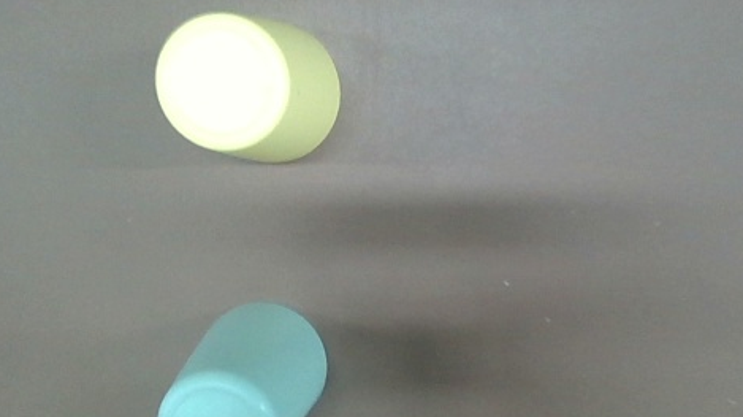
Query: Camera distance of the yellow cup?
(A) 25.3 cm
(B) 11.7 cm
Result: A
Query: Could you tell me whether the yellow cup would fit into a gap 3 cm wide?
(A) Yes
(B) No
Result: B
